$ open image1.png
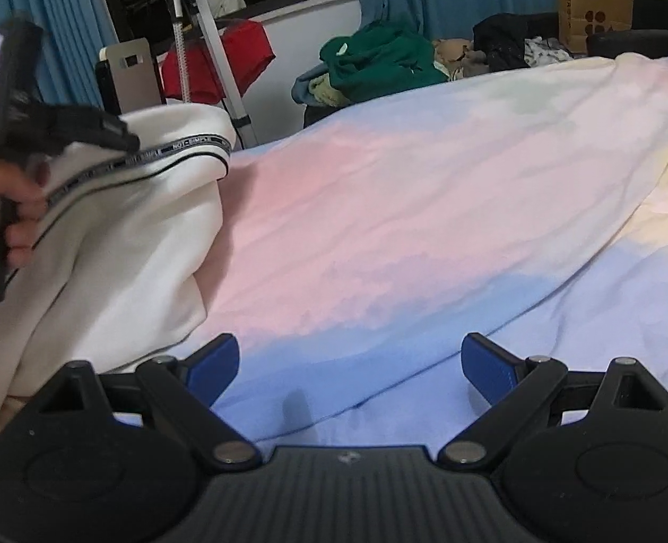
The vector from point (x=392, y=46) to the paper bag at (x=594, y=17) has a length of 34.6 inches.
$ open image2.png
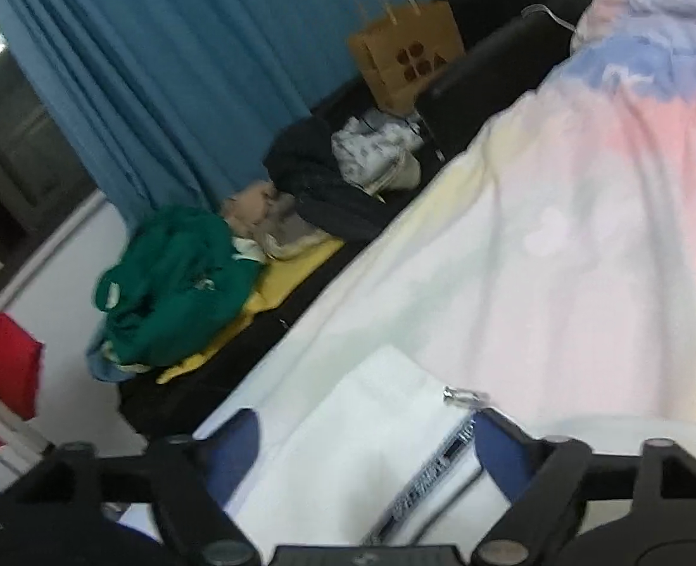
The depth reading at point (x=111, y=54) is 44.7 inches.
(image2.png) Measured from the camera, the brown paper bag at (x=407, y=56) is 50.9 inches away.
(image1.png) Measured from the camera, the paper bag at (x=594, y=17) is 42.1 inches away.
